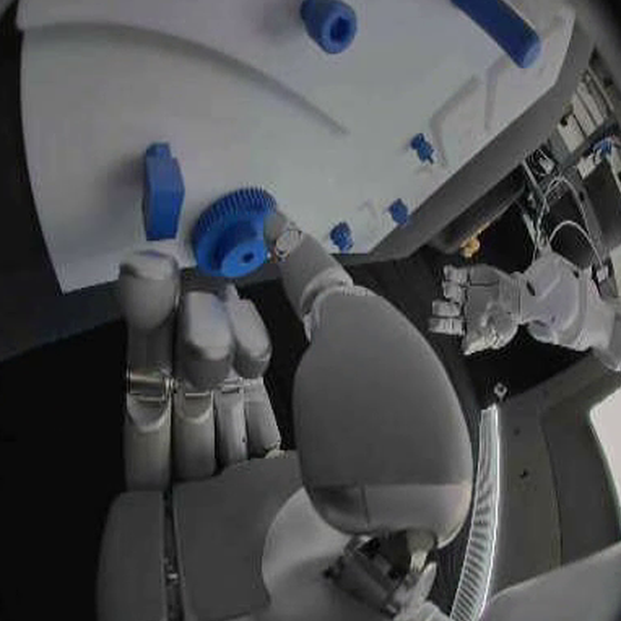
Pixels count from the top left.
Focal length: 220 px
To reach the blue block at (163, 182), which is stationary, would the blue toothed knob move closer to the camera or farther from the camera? closer
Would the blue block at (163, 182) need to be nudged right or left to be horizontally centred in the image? right
